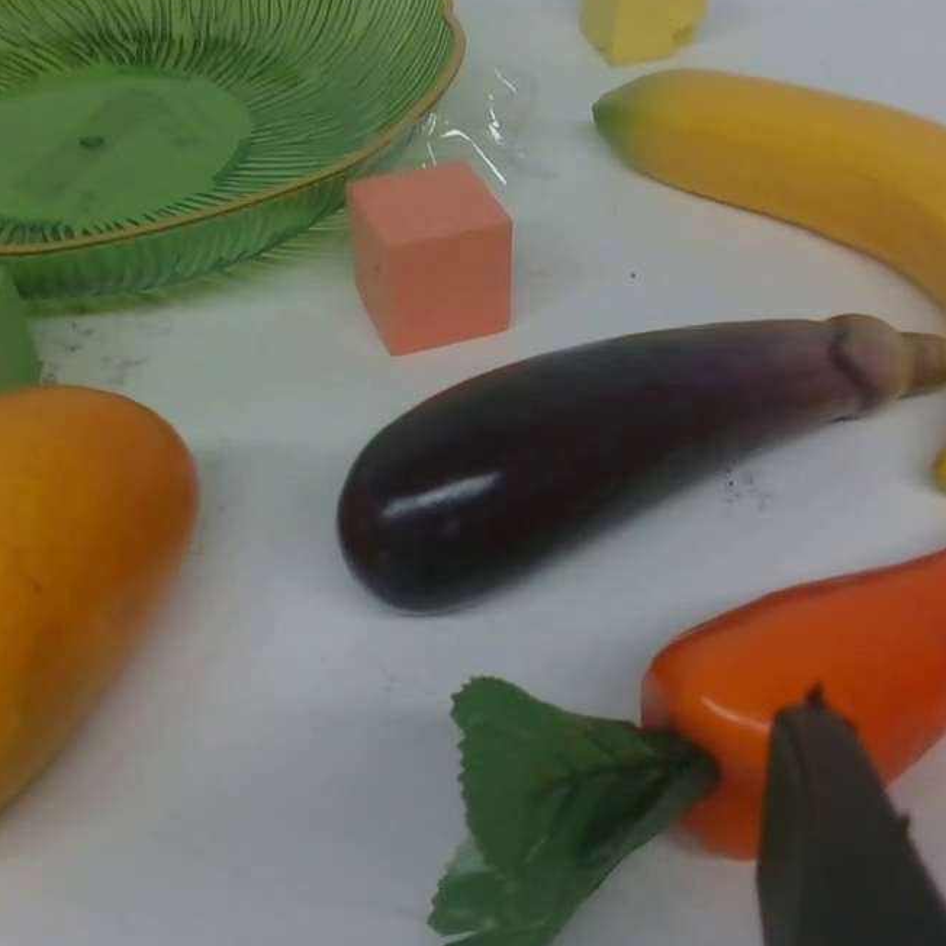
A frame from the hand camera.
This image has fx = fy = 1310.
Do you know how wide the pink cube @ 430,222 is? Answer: 4.5 cm wide.
